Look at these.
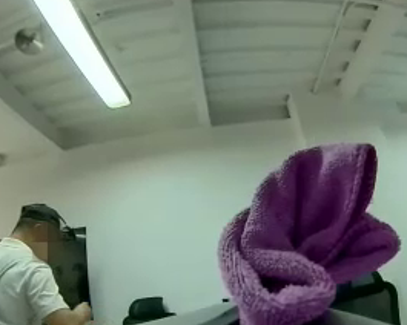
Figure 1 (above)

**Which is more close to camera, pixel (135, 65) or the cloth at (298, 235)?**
The cloth at (298, 235)

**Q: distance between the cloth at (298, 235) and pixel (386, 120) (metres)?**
2.79m

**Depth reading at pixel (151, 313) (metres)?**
1.63m

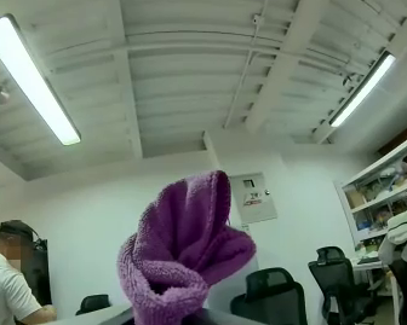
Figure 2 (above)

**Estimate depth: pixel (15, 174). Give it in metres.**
1.55m

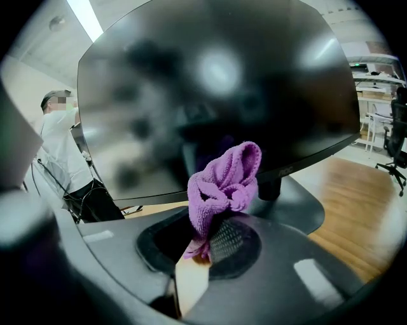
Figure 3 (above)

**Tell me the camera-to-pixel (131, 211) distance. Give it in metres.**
1.28m

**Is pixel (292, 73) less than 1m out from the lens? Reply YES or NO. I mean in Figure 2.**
NO

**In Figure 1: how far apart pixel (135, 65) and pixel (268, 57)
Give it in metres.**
1.05m

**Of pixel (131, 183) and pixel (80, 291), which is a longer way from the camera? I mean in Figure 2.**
Pixel (131, 183)

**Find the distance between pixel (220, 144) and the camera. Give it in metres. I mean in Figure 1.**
2.24m

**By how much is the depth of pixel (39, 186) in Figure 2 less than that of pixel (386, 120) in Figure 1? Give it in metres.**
0.31m

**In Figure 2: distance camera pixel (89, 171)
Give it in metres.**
1.97m

